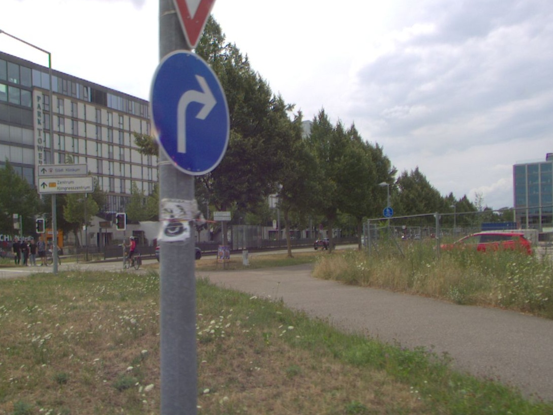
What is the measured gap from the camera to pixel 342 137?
49990 mm

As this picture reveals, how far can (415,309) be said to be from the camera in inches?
405

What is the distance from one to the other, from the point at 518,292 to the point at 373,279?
5.01 metres

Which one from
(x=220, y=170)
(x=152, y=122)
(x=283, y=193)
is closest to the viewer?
(x=152, y=122)

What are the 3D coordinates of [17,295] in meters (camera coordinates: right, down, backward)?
(-6.65, 2.15, -11.96)

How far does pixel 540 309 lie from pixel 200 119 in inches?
340

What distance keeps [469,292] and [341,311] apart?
2829mm

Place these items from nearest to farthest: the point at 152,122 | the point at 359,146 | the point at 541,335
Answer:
the point at 152,122 → the point at 541,335 → the point at 359,146

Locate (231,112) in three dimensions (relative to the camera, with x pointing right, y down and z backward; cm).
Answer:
(-27, -53, -293)

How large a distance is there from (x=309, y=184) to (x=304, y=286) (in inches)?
1110

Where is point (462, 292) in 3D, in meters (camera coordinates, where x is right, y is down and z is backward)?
(3.83, 1.73, -11.06)

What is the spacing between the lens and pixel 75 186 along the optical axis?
2097 centimetres

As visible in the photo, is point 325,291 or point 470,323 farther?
point 325,291

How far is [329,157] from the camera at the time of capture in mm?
47884

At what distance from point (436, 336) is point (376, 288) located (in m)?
6.71

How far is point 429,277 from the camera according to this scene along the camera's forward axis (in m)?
12.9

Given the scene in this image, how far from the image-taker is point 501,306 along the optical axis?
1025 centimetres

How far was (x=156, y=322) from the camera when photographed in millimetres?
7983

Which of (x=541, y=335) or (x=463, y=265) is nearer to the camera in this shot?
(x=541, y=335)

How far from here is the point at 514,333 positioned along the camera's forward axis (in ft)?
25.7

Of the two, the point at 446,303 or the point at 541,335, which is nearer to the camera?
the point at 541,335

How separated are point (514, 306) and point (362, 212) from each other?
37355 mm

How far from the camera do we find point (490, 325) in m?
8.46
